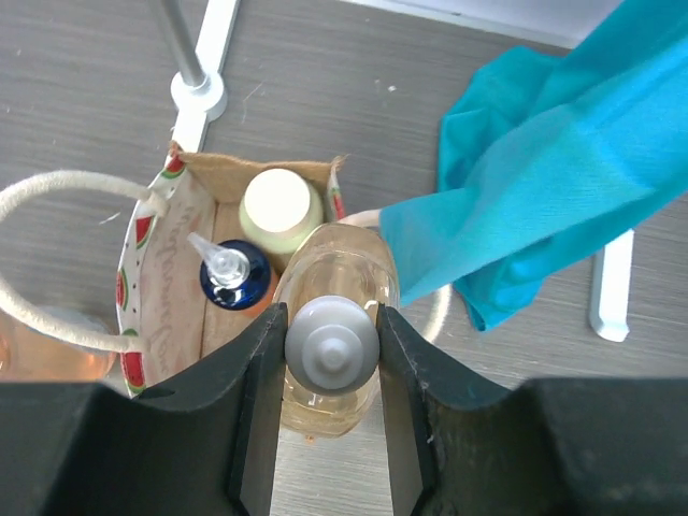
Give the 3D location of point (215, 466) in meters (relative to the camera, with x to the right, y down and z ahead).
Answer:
(-0.018, 0.030, 0.062)

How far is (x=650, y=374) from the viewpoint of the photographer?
467 millimetres

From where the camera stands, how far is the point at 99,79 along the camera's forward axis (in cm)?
48.6

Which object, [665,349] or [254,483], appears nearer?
[254,483]

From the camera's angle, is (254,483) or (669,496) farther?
(254,483)

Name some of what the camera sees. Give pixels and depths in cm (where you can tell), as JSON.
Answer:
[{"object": "clear yellowish bottle", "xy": [339, 269]}, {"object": "pale green bottle", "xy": [282, 211], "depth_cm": 31.2}]

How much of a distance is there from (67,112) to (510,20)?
548mm

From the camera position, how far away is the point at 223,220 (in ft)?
1.519

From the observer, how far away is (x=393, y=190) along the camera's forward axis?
48.6 cm

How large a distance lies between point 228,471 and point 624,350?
52.9 centimetres

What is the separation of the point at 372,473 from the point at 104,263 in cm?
35.9

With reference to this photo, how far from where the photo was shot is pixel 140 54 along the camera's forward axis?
0.494 meters

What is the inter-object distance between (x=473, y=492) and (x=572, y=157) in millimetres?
116

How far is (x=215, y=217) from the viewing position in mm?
461

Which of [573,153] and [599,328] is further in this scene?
[599,328]

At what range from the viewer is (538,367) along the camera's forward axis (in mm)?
461

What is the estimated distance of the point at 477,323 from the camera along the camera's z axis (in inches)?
17.94

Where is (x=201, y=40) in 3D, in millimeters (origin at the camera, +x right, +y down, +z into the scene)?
(-156, -255, 479)
